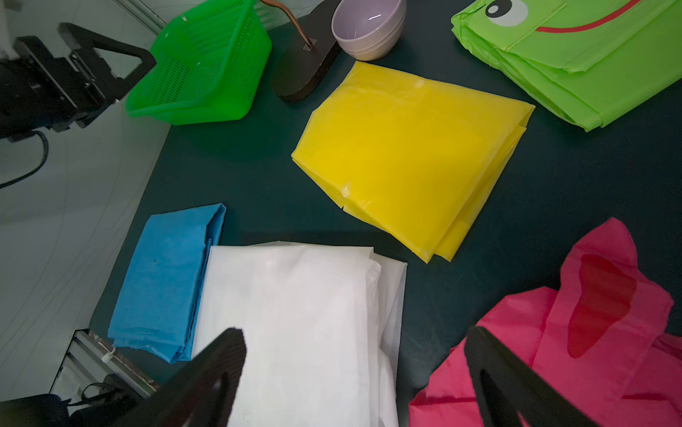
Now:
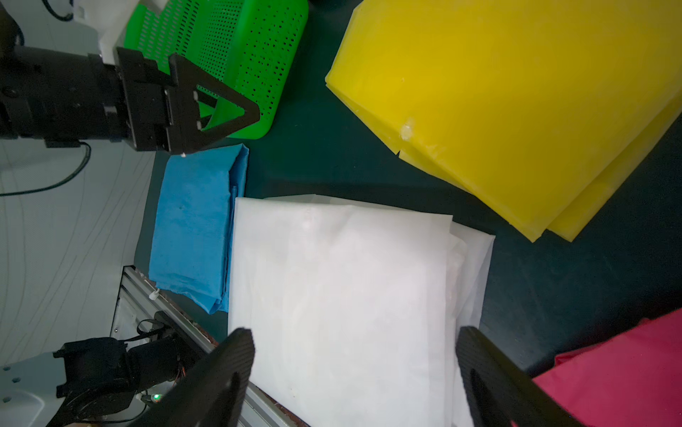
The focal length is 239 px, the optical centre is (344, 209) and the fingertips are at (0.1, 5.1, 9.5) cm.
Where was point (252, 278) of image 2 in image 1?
[218, 315]
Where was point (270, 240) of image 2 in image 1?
[238, 279]
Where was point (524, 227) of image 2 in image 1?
[420, 253]
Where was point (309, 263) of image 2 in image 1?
[269, 294]
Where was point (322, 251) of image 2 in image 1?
[280, 283]
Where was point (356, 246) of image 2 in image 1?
[306, 275]
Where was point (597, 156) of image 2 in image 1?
[455, 203]
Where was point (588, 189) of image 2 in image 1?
[454, 224]
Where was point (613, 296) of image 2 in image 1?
[480, 298]
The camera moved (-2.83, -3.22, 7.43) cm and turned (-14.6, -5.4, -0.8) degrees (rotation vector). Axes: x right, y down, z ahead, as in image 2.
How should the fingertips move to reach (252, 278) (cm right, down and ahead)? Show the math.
Same point in image 1: (218, 315)
Lens distortion: small, but non-square pixels can throw off triangulation
Depth by eye ≈ 27.8 cm
Right of the camera ≈ -10.8 cm
Down from the camera ≈ 7.5 cm
From the fingertips = (right, down, depth) - fingertips = (-10.8, 7.5, 27.8) - (0.1, 5.1, 9.5) = (-10.9, 2.4, 18.3) cm
Between the fingers? no
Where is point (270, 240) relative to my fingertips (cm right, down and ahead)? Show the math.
Same point in image 1: (238, 279)
Lens distortion: small, but non-square pixels can throw off triangulation
Depth by eye ≈ 26.1 cm
Right of the camera ≈ -8.1 cm
Down from the camera ≈ 3.1 cm
From the fingertips = (right, down, depth) - fingertips = (-8.1, 3.1, 26.1) - (0.1, 5.1, 9.5) = (-8.2, -2.0, 16.6) cm
Between the fingers? no
